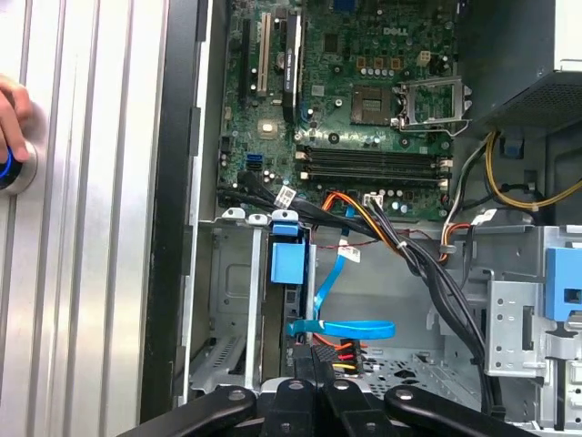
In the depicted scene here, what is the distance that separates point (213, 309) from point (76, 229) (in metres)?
0.178

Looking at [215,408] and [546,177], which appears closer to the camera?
[215,408]

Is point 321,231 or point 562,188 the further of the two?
point 562,188

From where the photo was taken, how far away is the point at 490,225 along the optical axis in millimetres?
293

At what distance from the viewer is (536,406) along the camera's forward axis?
0.232 meters

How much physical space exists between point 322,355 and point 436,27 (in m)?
0.381

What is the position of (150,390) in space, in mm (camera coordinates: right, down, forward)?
(-84, 102, 218)

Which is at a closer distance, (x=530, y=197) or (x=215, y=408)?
(x=215, y=408)

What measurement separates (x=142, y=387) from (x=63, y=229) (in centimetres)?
26.3

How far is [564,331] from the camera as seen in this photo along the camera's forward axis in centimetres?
22.6

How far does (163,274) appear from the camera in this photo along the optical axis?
8.72 inches

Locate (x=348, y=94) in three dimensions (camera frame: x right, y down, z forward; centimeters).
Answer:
(6.4, -13.7, 38.5)

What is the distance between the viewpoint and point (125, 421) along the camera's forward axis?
0.391m

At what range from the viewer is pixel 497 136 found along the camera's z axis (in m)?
0.367

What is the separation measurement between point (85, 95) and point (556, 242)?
472mm

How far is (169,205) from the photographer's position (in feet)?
0.733

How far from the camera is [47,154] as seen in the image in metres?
0.406
